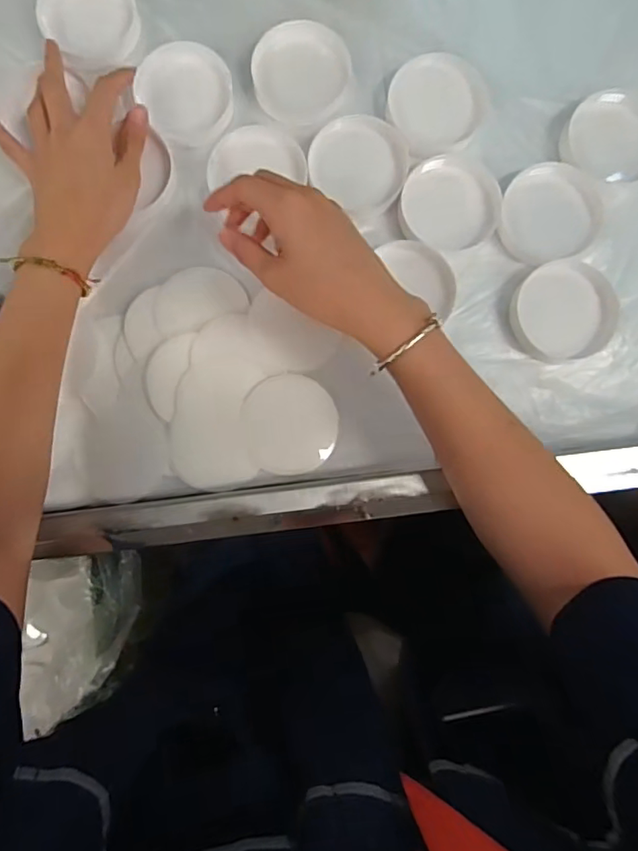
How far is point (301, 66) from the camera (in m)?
0.420
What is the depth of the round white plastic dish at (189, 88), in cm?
42.5
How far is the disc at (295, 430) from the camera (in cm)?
41.0
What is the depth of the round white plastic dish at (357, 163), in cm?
42.2
